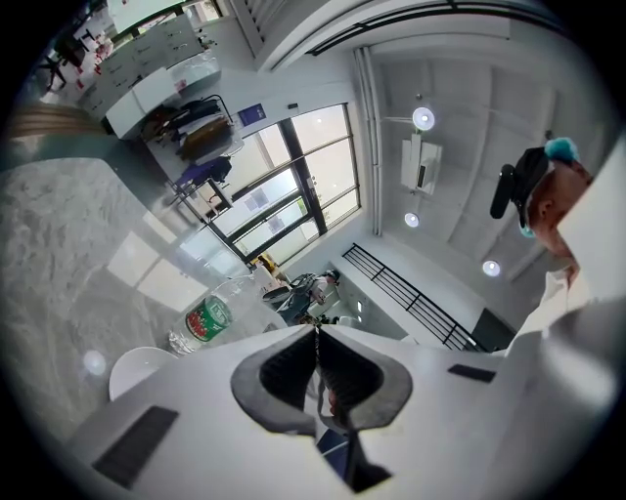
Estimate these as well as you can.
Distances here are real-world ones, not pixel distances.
(1) Between point (313, 198) and point (318, 189), what's the distance?
Solution: Around 0.31 m.
(2) Point (427, 147) vs point (248, 128): how much deeper into the scene is the first?
Solution: Around 0.57 m deeper.
(3) Which one is more distant from the lens: point (360, 229) or point (313, 198)?
Solution: Point (360, 229), by depth.
